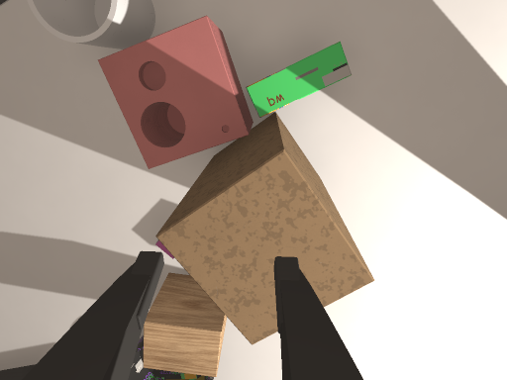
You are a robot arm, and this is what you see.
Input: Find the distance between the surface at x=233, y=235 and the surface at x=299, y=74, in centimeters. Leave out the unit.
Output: 15.3
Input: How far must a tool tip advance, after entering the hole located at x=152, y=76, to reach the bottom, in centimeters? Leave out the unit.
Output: 0.8
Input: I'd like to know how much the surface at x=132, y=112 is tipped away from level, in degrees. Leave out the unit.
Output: 0
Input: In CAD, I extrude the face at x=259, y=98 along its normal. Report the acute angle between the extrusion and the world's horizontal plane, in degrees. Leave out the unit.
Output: 90
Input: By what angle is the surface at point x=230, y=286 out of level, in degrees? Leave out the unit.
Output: 0
